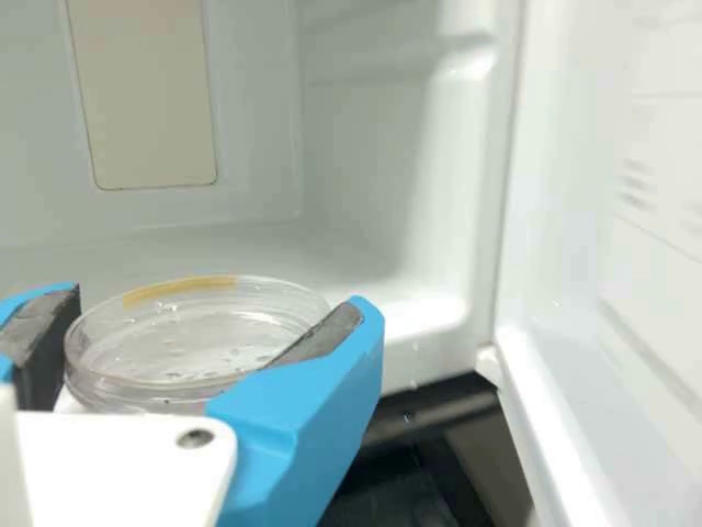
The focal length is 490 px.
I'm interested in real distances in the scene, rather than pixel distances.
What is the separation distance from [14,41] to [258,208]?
0.221m

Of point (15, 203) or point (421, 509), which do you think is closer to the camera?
point (421, 509)

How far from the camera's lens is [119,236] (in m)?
0.429

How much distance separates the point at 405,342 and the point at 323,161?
0.221m

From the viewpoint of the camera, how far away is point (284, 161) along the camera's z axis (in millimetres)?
468

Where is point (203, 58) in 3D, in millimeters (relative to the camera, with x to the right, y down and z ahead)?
(-122, -169, 411)

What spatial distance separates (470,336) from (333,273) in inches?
4.41

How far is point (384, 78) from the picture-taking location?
1.051 ft

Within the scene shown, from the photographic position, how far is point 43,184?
399mm

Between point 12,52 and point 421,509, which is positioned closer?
point 421,509

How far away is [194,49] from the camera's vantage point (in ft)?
1.333

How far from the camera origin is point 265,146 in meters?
0.457

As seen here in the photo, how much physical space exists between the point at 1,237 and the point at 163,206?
0.126 m

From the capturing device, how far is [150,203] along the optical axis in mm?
433

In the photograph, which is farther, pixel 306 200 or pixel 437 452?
pixel 306 200

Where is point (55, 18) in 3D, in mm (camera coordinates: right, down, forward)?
(-217, -180, 364)

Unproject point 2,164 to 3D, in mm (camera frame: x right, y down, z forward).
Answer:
(-270, -77, 385)

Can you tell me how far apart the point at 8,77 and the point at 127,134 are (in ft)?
0.290

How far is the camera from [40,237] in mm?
408

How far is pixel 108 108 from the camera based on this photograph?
39.7 centimetres

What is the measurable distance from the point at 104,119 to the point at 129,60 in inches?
1.97
